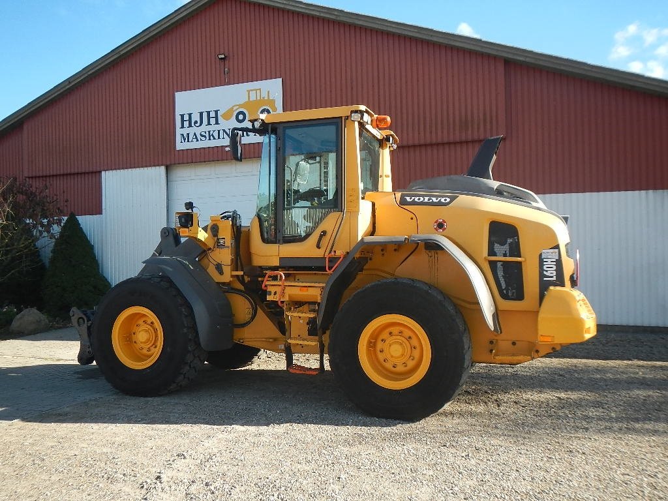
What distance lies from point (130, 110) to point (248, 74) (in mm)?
3416

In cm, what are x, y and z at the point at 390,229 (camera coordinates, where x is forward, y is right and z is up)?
(566, 58, 22)

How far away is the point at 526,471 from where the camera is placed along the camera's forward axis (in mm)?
3768

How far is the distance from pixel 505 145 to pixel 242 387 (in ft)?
23.8

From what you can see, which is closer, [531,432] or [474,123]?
[531,432]

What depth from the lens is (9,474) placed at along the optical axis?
3.87 metres

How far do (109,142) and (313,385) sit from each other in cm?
1041

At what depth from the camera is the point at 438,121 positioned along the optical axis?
11.3 metres

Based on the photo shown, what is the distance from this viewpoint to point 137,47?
45.7 ft

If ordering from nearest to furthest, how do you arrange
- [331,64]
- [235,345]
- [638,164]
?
[235,345] < [638,164] < [331,64]

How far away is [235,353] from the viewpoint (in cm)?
736

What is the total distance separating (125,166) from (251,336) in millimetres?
9367

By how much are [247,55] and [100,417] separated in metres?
9.74

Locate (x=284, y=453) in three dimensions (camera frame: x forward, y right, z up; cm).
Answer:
(418, -38, -152)

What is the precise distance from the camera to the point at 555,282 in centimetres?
502

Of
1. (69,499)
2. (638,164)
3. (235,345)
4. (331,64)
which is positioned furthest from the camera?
(331,64)

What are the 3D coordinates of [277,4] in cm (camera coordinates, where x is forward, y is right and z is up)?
(1246, -127, 553)

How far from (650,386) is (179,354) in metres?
5.28

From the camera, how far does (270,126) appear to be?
5.97m

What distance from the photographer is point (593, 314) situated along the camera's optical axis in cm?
521

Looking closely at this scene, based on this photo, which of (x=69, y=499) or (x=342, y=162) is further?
(x=342, y=162)

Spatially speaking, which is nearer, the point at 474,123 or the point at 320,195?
the point at 320,195

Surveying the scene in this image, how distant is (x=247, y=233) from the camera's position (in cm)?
642
